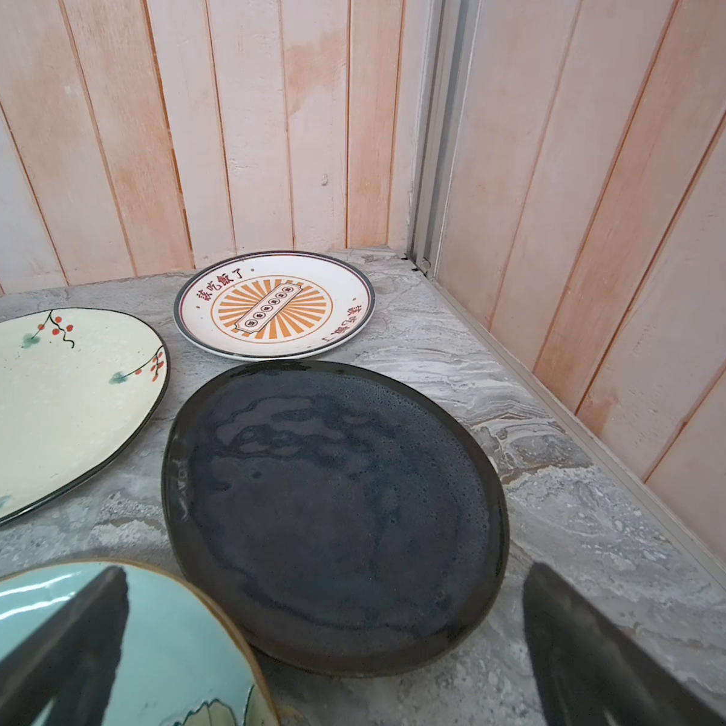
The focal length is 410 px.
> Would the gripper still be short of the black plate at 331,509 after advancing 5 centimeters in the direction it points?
yes
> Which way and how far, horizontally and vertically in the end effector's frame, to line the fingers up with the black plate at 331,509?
right by 0.7 centimeters, then down by 8.2 centimeters
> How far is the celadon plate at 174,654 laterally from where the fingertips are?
left by 5.7 centimeters
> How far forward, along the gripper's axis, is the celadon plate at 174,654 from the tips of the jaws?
3.2 centimeters
